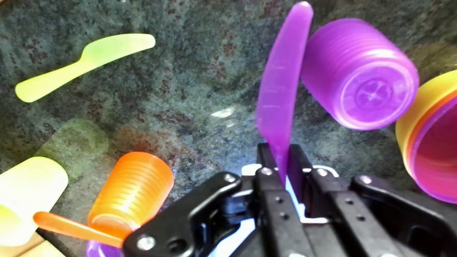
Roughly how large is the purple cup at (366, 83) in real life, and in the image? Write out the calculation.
Real span ≈ 9.4 cm
Opposite edges: (316, 31), (399, 117)
Span in pixels = sqrt((399 - 316)^2 + (117 - 31)^2) = 120 px
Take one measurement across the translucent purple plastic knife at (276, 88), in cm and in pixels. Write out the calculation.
Real span ≈ 2.1 cm
Opposite edges: (260, 86), (296, 92)
Span in pixels = sqrt((296 - 260)^2 + (92 - 86)^2) = 36 px
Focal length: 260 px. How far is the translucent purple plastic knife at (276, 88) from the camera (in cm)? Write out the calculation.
Distance from the camera = focal length * real span / span in pixels = 260 * 2.1 / 36 = 15.2 cm
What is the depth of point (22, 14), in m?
0.25
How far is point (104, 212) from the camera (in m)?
0.26
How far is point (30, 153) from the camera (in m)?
0.34
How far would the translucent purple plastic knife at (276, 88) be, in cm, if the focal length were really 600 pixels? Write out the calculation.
Distance from the camera = focal length * real span / span in pixels = 600 * 2.1 / 36 = 35.0 cm
